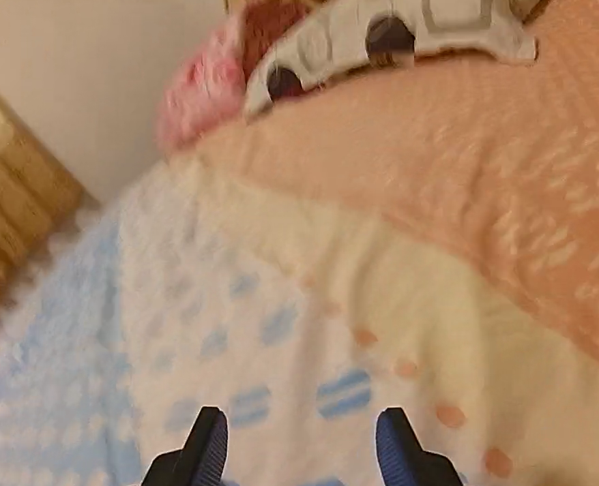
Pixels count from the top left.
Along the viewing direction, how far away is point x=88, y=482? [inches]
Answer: Roughly 10.0 in.
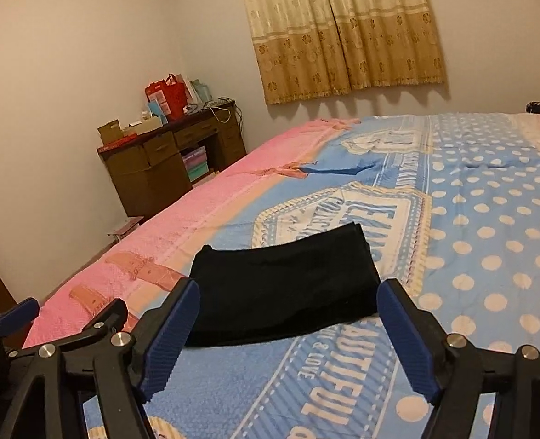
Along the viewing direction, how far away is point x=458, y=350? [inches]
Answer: Roughly 2.6 in.
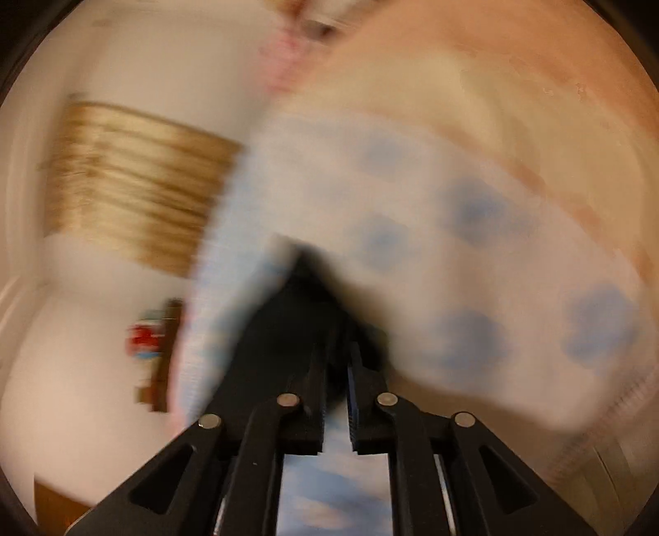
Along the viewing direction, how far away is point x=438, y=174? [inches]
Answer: Roughly 4.5 in.
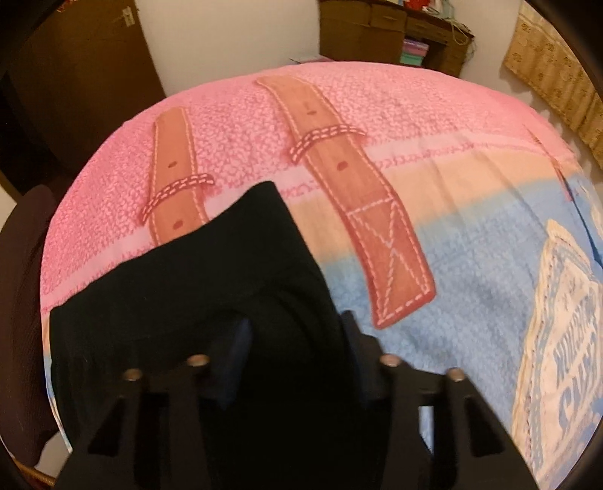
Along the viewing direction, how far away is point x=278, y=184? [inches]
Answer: Roughly 5.6 in.
